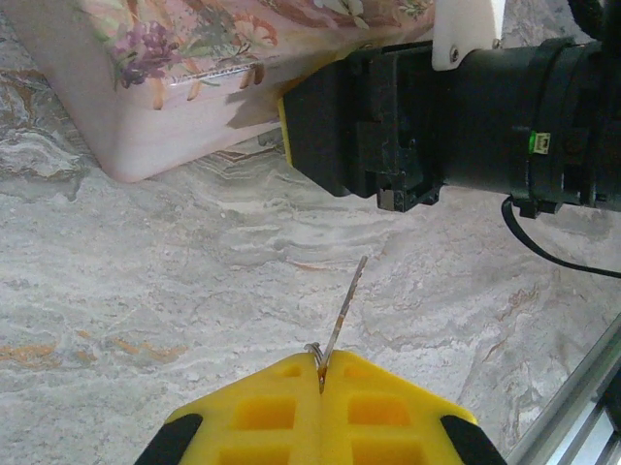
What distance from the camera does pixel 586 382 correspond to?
0.353 m

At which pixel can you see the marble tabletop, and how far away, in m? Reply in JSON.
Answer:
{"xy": [146, 271], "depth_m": 0.185}

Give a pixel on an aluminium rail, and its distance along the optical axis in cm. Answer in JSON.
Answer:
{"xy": [572, 407], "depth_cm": 33.1}

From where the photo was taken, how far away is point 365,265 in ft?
0.837

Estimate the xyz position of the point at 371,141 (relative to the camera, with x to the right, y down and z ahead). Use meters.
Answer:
(0.022, -0.036, 0.149)

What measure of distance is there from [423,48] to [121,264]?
0.162m

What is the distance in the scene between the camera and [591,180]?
0.391 feet

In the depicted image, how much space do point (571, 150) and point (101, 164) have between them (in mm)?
197

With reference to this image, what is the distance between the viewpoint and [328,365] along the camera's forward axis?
8.2 centimetres

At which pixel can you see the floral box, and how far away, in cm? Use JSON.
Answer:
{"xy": [175, 107], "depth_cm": 13.9}

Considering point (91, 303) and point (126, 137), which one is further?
point (91, 303)

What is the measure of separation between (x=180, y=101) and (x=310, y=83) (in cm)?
5.7

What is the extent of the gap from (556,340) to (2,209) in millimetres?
415

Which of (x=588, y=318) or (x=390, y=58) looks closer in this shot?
(x=390, y=58)

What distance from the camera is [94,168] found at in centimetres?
18.7

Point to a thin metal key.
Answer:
(346, 305)

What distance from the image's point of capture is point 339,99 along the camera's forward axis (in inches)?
6.25

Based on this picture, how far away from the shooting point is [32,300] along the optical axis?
0.159 m

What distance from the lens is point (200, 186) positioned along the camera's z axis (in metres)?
0.212

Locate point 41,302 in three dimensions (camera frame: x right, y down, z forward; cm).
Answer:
(-11.7, 3.0, 16.1)

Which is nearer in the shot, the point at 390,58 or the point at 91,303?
the point at 390,58
